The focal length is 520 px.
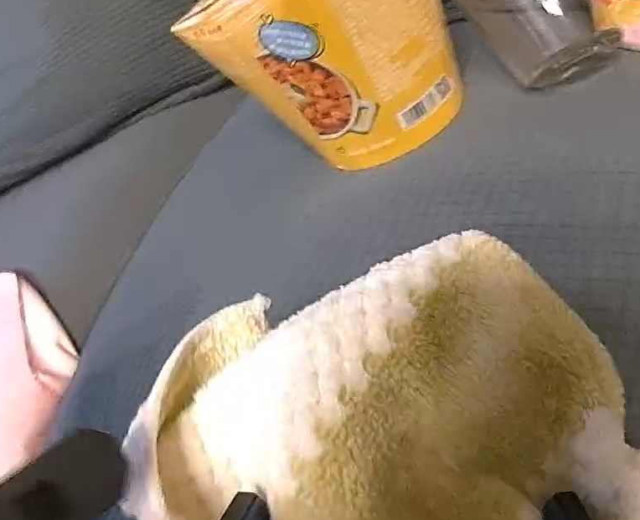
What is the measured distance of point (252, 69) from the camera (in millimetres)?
221

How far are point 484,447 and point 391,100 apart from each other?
163mm

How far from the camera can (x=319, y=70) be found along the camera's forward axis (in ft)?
0.67

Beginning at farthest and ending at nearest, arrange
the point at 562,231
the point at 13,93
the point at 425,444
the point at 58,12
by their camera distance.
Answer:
the point at 13,93
the point at 58,12
the point at 562,231
the point at 425,444

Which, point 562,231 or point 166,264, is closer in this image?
point 562,231

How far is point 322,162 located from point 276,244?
0.183ft

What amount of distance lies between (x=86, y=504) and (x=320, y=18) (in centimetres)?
17.4

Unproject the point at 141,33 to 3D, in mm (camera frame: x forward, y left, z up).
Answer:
(413, 163, 206)

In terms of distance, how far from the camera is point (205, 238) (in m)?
0.30

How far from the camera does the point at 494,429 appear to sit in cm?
9.9

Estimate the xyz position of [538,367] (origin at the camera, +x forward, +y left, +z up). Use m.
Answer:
(0.102, -0.047, -0.022)

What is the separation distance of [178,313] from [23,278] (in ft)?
0.82

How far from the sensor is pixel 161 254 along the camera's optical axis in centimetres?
32.0

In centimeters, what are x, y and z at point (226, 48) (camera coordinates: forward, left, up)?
(21.5, 4.3, 9.5)

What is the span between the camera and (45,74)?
46.2cm

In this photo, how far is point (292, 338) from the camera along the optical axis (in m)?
0.12

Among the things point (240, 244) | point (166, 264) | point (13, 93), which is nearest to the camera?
point (240, 244)

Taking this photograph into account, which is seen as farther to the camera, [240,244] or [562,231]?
[240,244]

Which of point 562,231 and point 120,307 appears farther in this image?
point 120,307

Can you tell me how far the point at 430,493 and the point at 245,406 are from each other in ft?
0.16

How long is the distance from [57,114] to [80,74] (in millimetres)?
64

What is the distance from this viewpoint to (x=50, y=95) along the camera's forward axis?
0.47 m

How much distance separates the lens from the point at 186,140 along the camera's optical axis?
421mm
